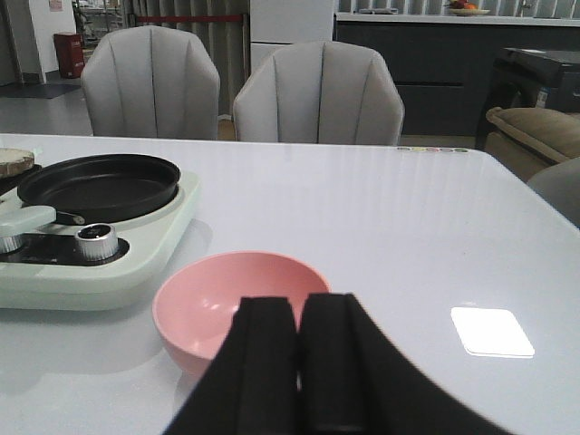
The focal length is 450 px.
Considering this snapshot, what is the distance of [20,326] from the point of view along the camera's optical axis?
1.267 ft

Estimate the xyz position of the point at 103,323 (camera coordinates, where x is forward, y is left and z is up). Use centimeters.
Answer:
(39.1, 16.0, -10.1)

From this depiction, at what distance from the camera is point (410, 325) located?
39.7 cm

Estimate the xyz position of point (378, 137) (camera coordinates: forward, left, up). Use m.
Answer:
(1.238, -0.252, 0.193)

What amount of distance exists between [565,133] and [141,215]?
4.240 ft

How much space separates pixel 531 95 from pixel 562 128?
48.8 cm

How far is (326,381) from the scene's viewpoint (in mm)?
84

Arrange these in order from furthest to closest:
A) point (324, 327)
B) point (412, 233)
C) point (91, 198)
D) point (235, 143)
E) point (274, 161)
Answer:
point (235, 143) → point (274, 161) → point (412, 233) → point (91, 198) → point (324, 327)

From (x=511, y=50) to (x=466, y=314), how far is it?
1980mm

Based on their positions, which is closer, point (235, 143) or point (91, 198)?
point (91, 198)

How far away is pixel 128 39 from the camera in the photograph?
1680mm

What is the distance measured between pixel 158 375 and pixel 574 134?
1342 mm

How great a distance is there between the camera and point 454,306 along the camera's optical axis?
0.425 metres

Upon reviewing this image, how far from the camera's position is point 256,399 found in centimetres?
7.7

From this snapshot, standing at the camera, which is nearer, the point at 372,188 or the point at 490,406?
the point at 490,406

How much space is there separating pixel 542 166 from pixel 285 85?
0.782 metres

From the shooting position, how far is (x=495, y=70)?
211.4 cm

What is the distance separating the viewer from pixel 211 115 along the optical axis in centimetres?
169.4

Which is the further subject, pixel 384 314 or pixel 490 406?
pixel 384 314

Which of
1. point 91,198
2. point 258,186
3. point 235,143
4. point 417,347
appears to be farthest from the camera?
point 235,143

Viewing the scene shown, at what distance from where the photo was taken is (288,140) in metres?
1.350

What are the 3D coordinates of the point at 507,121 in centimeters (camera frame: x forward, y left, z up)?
(154.7, -75.5, 29.2)

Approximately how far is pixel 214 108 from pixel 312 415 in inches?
66.37
